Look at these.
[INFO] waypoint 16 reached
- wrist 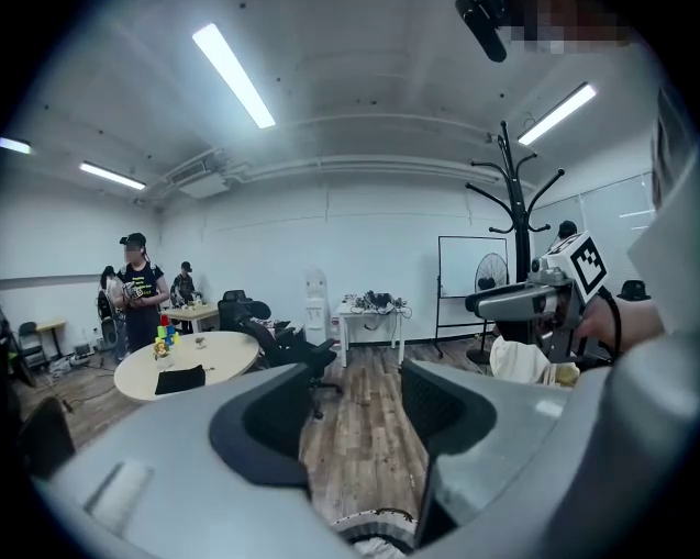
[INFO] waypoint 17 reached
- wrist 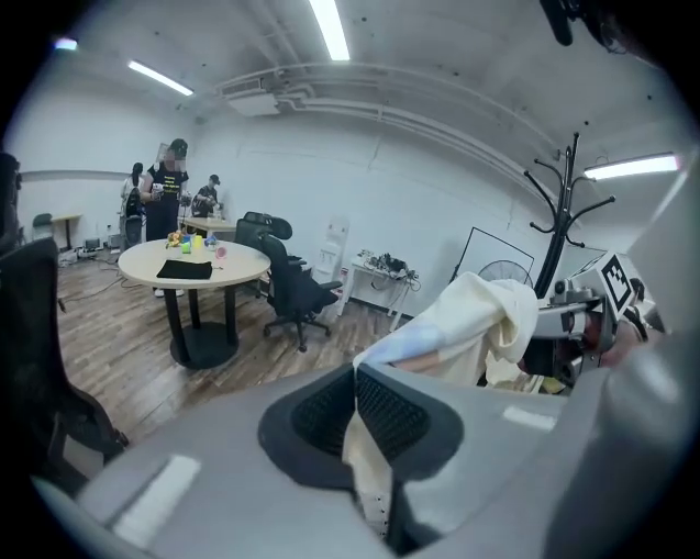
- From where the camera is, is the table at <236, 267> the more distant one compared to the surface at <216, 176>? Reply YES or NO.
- NO.
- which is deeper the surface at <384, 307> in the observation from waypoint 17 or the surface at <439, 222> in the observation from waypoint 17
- the surface at <384, 307> in the observation from waypoint 17
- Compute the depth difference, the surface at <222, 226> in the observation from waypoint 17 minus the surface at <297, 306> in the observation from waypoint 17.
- About 0.7 m.
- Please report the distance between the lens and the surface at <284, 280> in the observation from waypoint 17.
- Looks like 1.2 m.
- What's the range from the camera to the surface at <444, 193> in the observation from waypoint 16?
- Roughly 2.4 m from the viewpoint.
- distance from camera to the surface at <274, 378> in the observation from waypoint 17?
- Maybe 1.0 m.
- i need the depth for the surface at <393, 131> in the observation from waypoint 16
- Estimated at 1.9 m.
